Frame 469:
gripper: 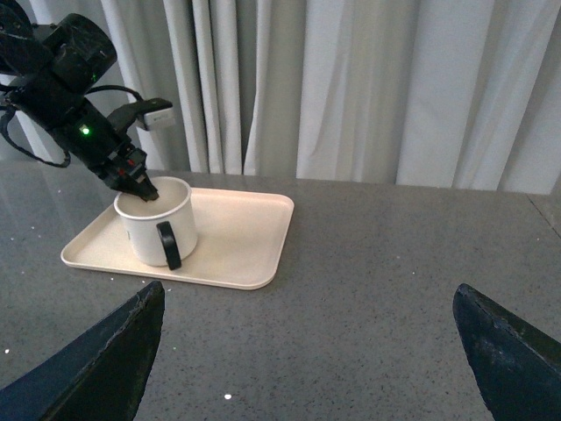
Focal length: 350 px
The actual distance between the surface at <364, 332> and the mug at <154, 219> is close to 27.2 cm.
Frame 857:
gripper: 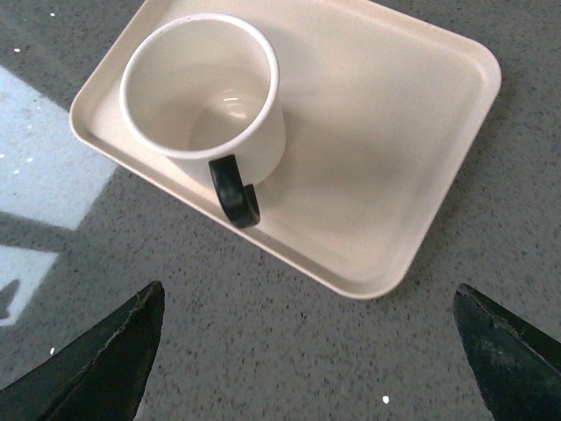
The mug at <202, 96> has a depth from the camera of 27.5 cm.
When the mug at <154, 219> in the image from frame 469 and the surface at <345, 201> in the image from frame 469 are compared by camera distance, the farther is the surface at <345, 201> in the image from frame 469.
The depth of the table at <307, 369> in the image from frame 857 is 23.7 cm.
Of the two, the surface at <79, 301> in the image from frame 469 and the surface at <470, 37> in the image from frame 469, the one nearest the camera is the surface at <79, 301> in the image from frame 469.
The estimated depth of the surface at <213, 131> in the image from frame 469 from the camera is 65.7 cm.
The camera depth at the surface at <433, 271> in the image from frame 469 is 45.6 cm.
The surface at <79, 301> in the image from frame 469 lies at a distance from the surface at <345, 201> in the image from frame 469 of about 42.9 cm.
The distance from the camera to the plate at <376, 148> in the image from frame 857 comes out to 27.1 cm.
